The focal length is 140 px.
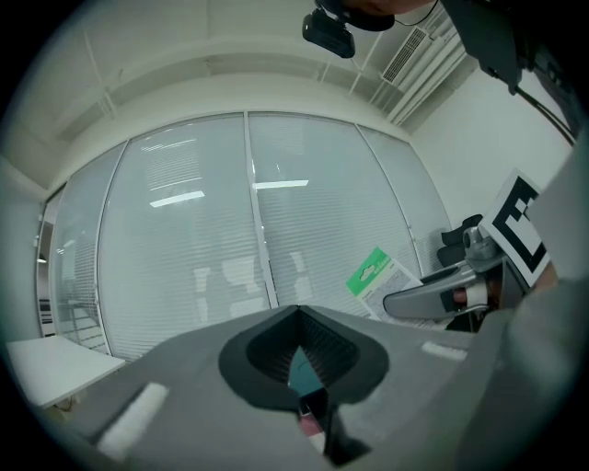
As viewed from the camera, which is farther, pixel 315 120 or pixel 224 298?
pixel 315 120

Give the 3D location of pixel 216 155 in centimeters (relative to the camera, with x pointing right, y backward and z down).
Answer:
(-46.7, -68.6, -47.2)

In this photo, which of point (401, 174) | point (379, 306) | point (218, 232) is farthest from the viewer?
point (401, 174)

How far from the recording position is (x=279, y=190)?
72.0 centimetres

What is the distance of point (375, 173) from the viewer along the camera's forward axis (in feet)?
3.126

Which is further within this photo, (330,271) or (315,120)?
(315,120)

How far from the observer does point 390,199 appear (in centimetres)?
92.0

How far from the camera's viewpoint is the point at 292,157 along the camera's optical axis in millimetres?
800

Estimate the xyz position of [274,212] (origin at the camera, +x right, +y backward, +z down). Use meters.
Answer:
(-0.107, -0.682, -0.111)

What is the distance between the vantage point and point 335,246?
0.712 m

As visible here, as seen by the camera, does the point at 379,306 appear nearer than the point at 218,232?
Yes

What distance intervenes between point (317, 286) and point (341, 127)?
1.320 meters

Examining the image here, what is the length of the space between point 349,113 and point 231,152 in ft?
4.397

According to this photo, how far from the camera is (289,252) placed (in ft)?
2.127

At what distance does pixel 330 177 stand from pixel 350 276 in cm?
60.7

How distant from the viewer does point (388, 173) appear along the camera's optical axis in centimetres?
100.1

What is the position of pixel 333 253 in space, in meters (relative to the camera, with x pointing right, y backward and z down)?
(0.194, -0.699, 0.095)

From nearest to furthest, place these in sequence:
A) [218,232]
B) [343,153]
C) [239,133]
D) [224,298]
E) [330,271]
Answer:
[224,298] < [218,232] < [330,271] < [239,133] < [343,153]

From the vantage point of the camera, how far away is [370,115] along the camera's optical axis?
129.9 cm

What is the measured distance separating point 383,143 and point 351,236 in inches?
47.10

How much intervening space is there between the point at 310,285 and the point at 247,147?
86.8 centimetres

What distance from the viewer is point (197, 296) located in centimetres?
48.7

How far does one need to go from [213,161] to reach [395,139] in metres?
1.921
